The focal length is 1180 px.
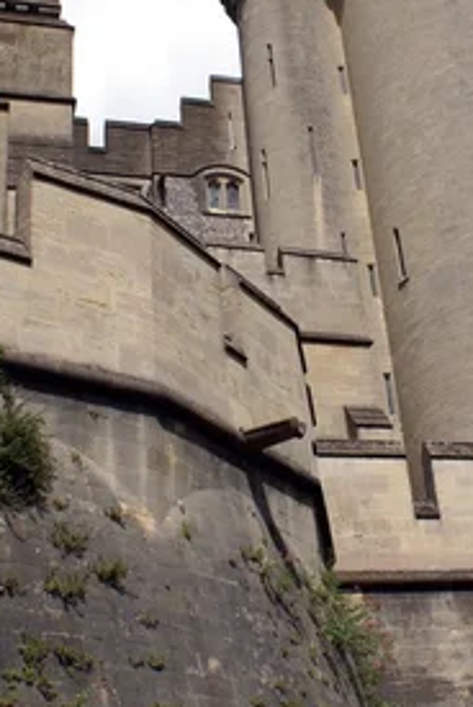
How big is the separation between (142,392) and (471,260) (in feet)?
35.8

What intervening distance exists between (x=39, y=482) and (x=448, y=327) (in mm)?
11801

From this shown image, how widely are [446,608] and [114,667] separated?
6074 millimetres

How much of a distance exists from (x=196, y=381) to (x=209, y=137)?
19.1 meters

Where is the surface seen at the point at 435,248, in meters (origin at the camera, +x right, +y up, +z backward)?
(3.58, 1.89, -20.90)

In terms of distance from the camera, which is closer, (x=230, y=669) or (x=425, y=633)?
(x=230, y=669)

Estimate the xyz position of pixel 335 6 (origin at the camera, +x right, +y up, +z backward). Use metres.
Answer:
(2.23, 7.82, -26.12)

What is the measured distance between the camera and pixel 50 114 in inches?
625

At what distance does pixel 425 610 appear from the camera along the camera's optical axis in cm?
1392

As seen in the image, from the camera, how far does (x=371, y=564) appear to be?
14060mm

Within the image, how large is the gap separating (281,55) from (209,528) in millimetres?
16898

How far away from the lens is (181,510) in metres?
10.6

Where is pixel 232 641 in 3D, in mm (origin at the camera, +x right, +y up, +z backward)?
(-25, -2466, -10254)

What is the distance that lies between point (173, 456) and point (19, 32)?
324 inches

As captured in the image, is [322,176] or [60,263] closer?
[60,263]

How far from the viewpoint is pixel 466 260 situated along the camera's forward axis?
66.6ft

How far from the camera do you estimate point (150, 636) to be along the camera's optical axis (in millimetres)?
9422

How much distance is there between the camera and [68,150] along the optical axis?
50.4 ft

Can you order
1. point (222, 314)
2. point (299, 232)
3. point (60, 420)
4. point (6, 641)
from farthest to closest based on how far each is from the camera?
point (299, 232) → point (222, 314) → point (60, 420) → point (6, 641)

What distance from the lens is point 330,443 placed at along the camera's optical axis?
578 inches

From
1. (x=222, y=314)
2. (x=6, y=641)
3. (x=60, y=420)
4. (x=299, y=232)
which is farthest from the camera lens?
(x=299, y=232)

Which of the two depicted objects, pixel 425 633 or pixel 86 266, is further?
pixel 425 633

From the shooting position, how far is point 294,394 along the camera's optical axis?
1391 centimetres
